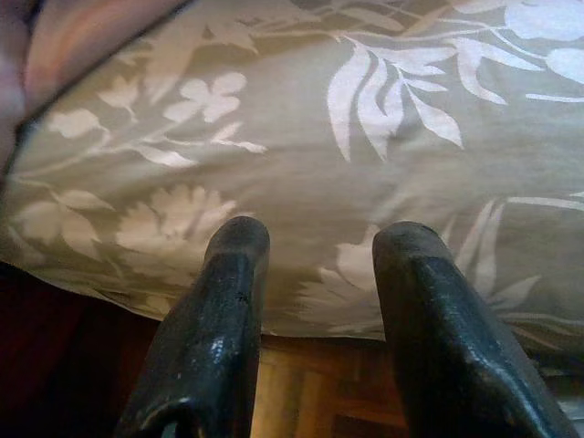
Operator: Report the depth value at the spot at (513,123). [cm]
Robot: 20.7 cm
Operator: Tell me if the spot at (342,198) is beyond 16 cm from the camera.
Robot: yes
Operator: Which lies at the greater depth: the spot at (537,276) or the spot at (205,198)?
Robot: the spot at (205,198)
Operator: depth from camera for the spot at (219,295)
[cm]
Robot: 6.3 cm
Operator: Please report the distance between the lens and the spot at (347,176). [cm]
Robot: 21.9 cm
Operator: Along the viewing direction, how far away is the spot at (430,106) (cm)?
Robot: 22.1 cm
Operator: Can you measure the spot at (430,106) to the spot at (219,295) (cm)?
Robot: 20.1 cm
